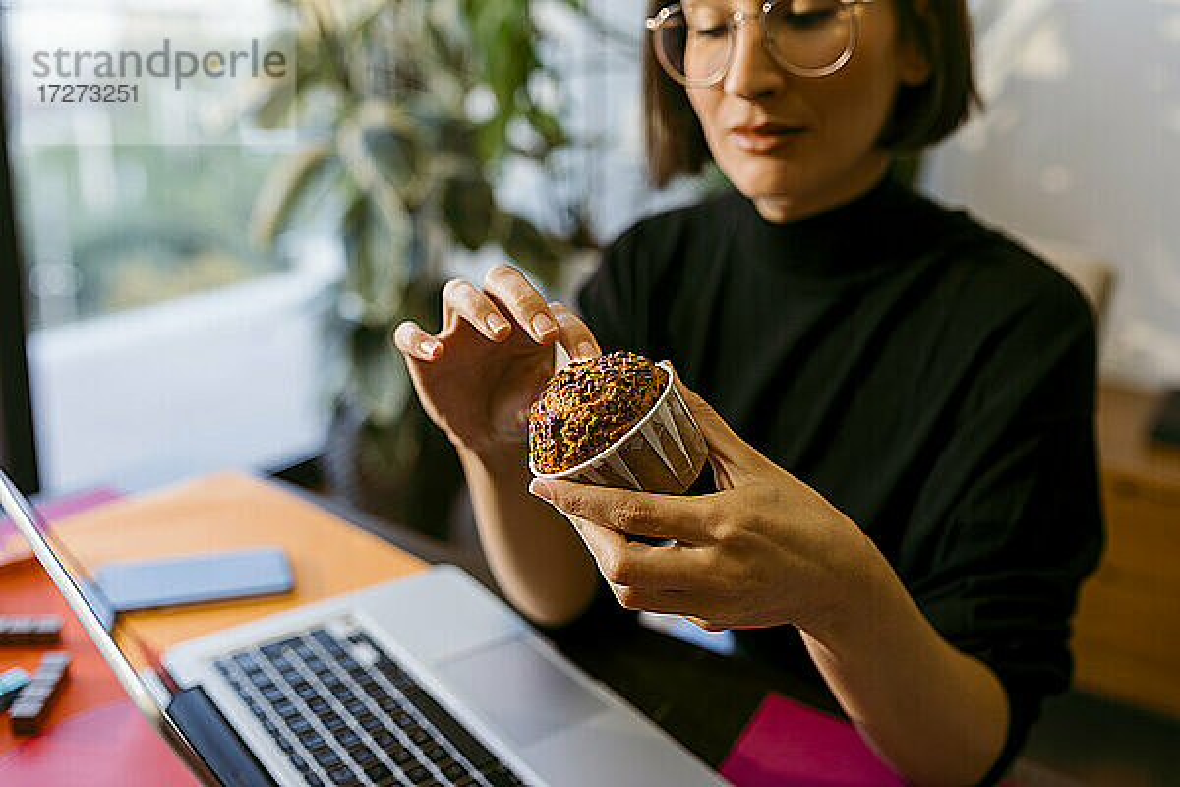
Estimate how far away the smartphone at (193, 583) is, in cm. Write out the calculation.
Edges: (97, 590), (293, 569)
Real span across the line of sight ≈ 19.1 cm
Span in pixels = sqrt((293 - 97)^2 + (590 - 569)^2) = 197 px
Focal length ≈ 1090 px
Depth = focal length * real span / span in pixels = 1090 * 19.1 / 197 = 105.7 cm
